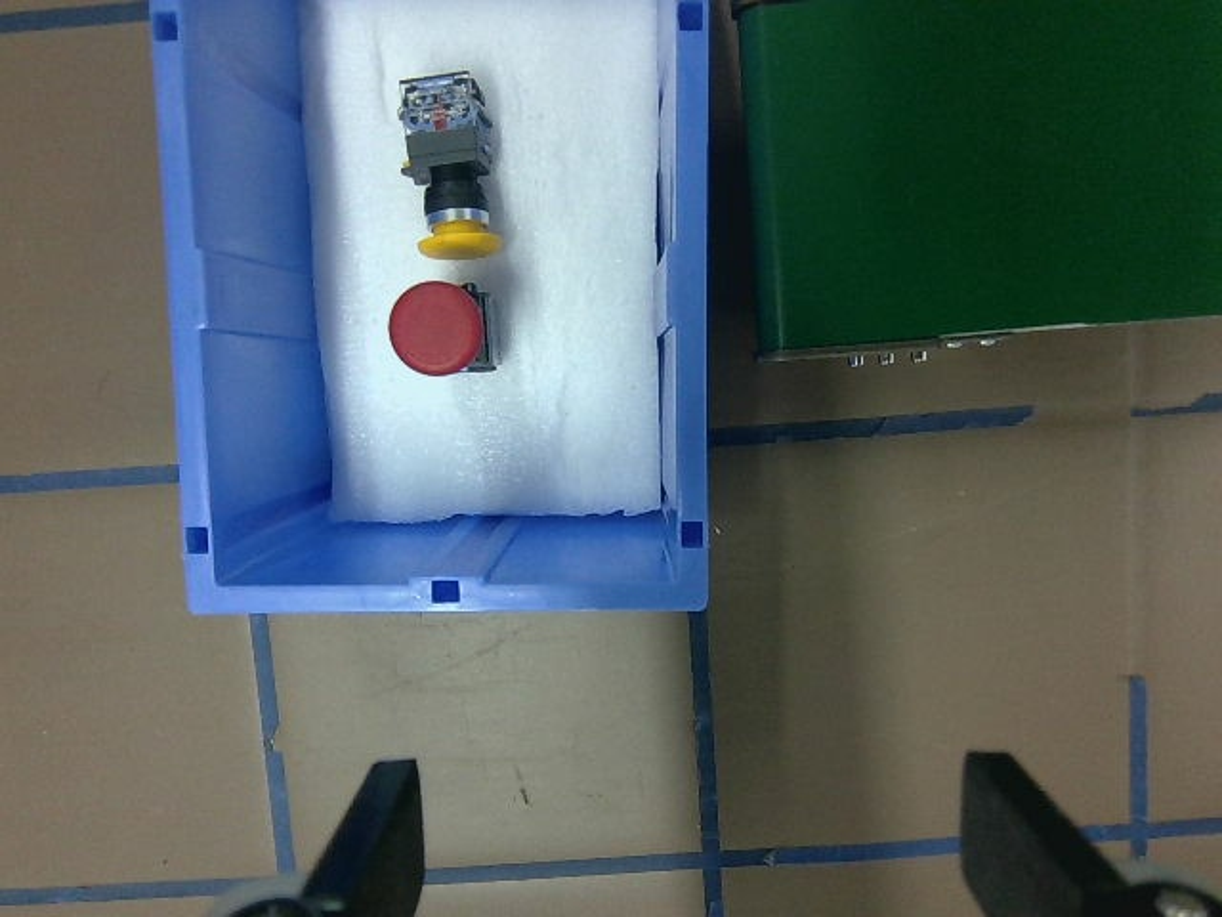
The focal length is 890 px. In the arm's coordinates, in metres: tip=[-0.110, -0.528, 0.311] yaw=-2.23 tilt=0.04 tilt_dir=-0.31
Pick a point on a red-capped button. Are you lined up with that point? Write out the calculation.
Red-capped button: pixel (434, 316)
Spot straight below the gripper: (658, 571)
Gap right in the image ≈ -0.089 m
Gap up in the image ≈ 0.104 m
Image right, in the arm's axes = (cos(yaw), sin(yaw)) = (cos(-2.23), sin(-2.23)) = (-0.612, -0.790)
Image up, in the arm's axes = (-sin(yaw), cos(yaw)) = (0.790, -0.612)
Move = gap right × image right + gap up × image up = -0.089 × (-0.612, -0.790) + 0.104 × (0.790, -0.612) = (0.137, 0.007) m
Target = tip + move = (-0.110, -0.528) + (0.137, 0.007) = (0.027, -0.521) m
Length of the move = √(0.137² + 0.007²) = 0.137 m
Lined up (within 0.02 m)? 0.137 ≥ 0.02, so no
